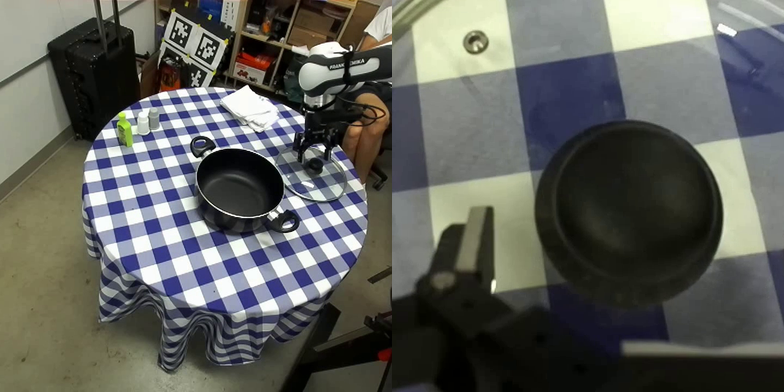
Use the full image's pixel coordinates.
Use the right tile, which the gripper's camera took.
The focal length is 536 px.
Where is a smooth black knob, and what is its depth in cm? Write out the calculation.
Location: (631, 205)
Edges: (536, 224), (722, 203)
Apparent size = √((722 - 536)² + (224 - 203)²) = 187 px
Physical size ≈ 5.4 cm
Distance = focal length × physical size / apparent size = 536 × 5.4 / 187 = 15.5 cm
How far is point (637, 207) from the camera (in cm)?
15.1
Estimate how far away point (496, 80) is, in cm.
21.7
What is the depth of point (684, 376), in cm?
9.0
